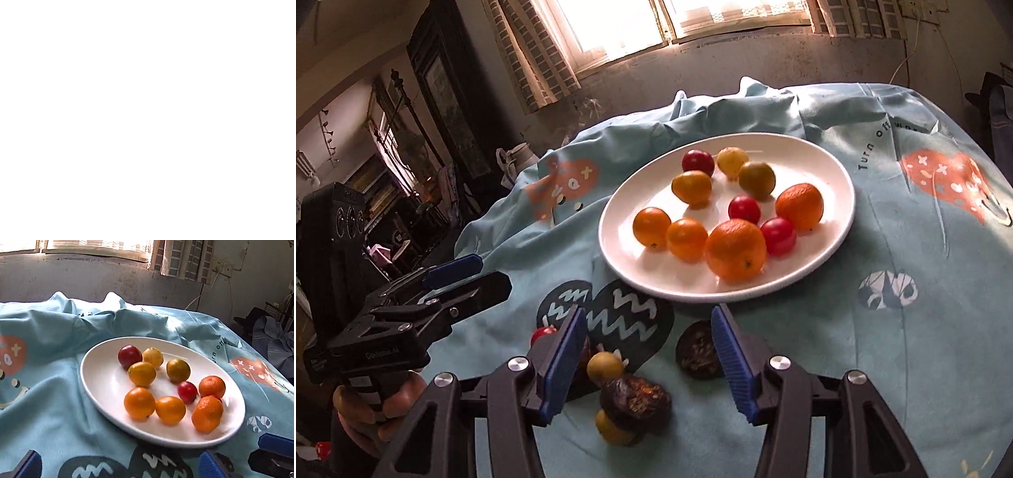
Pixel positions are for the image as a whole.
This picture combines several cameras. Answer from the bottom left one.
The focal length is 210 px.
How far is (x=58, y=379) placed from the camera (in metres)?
0.27

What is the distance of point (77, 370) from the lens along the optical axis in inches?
12.39

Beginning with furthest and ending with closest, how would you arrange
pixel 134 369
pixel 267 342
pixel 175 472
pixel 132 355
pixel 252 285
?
pixel 252 285, pixel 267 342, pixel 132 355, pixel 134 369, pixel 175 472

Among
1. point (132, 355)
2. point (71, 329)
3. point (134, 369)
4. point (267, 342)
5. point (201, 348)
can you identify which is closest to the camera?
point (134, 369)

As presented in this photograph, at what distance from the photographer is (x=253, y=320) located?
112.7cm

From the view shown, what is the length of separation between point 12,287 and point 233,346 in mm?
1002

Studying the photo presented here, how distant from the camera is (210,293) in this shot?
4.004 ft

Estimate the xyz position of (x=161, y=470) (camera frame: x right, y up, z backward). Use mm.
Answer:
(18, -113, -192)

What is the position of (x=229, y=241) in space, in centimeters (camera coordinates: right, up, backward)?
(53.4, 75.6, -108.3)

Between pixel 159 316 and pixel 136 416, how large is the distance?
0.978 ft

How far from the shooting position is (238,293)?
4.244 feet

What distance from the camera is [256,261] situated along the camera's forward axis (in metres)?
1.20

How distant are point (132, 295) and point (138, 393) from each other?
959mm

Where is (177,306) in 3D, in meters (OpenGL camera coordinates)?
(0.190, 0.322, -1.236)

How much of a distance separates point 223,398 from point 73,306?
1.315 feet

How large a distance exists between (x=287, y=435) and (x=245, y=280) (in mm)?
1270

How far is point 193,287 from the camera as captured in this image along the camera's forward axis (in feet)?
3.90

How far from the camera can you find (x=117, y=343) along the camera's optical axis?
372mm

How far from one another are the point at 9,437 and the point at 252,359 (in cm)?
54.1

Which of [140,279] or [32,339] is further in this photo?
[140,279]

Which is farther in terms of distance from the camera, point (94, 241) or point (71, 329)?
point (94, 241)

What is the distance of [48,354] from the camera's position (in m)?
0.33
